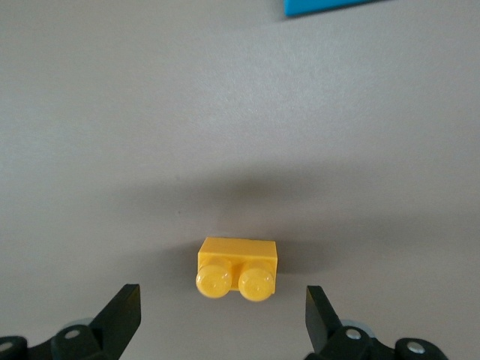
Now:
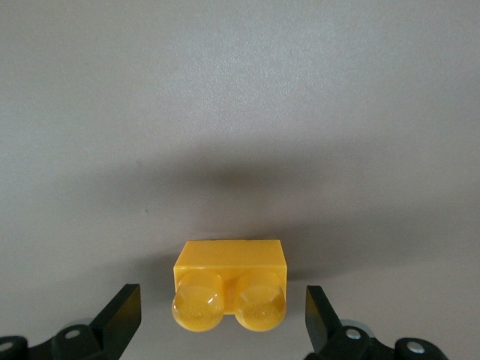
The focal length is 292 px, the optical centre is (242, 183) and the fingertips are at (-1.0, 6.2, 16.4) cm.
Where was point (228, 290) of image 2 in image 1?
[235, 271]
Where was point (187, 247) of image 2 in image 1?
[206, 241]
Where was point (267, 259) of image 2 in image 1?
[264, 252]
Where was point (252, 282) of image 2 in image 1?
[252, 266]
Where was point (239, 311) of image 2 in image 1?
[242, 285]
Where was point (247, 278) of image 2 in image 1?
[249, 264]
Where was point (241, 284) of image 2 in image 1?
[244, 267]
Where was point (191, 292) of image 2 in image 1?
[209, 270]
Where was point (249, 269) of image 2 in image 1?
[251, 258]
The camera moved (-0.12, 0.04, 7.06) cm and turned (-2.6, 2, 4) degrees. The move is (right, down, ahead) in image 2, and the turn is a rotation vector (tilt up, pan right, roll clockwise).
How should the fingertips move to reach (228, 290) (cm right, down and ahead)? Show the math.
Match in image 1: (235, 271)
Lens distortion: small
Without the rotation = (235, 271) rotated by (2.6, -2, -4) degrees = (231, 257)
Disparity in y = 257 − 290 = -33 px
Pixels from centre = 257 − 183 = 74 px
Depth = (focal length × move down − pixels from centre × move ahead) / disparity = (292 × 0.04 − 74 × 7.06) / (-33) = (11.68 − 522.44) / (-33) = -510.76 / (-33) = 15.5 cm
Right of the camera = (x − centre x) × depth / focal length = (228 − 242) × 15.5 / 292 = -0.7 cm
Down from the camera = (y − centre y) × depth / focal length = (290 − 183) × 15.5 / 292 = 5.7 cm
From the fingertips = (right, down, depth) − fingertips = (-0.7, 5.7, 15.5) − (-1.0, 6.2, 16.4) = (0.3, -0.5, -0.9) cm
Between the fingers? yes
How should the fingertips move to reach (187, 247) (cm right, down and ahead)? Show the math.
Match in image 1: (206, 241)
Lens distortion: small
Without the rotation = (206, 241) rotated by (2.6, -2, -4) degrees = (200, 230)
Disparity in y = 230 − 247 = -17 px
Pixels from centre = 230 − 183 = 47 px
Depth = (focal length × move down − pixels from centre × move ahead) / disparity = (292 × 0.04 − 47 × 7.06) / (-17) = (11.68 − 331.82) / (-17) = -320.14 / (-17) = 18.8 cm
Right of the camera = (x − centre x) × depth / focal length = (187 − 242) × 18.8 / 292 = -3.5 cm
Down from the camera = (y − centre y) × depth / focal length = (247 − 183) × 18.8 / 292 = 4.1 cm
From the fingertips = (right, down, depth) − fingertips = (-3.5, 4.1, 18.8) − (-1.0, 6.2, 16.4) = (-2.5, -2.1, 2.4) cm
Between the fingers? no
